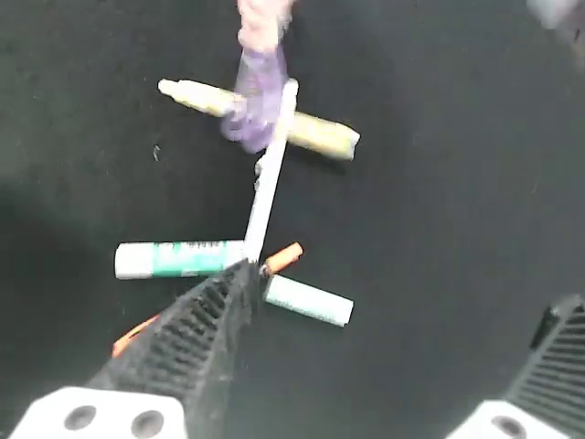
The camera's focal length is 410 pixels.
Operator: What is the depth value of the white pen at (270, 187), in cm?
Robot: 29.0 cm.
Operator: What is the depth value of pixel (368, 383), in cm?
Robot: 30.0 cm.
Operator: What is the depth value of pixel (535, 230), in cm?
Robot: 34.3 cm.
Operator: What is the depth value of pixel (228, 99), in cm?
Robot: 29.5 cm.
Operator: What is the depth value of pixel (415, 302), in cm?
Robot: 31.4 cm.
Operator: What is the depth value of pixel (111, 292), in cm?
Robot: 27.0 cm.
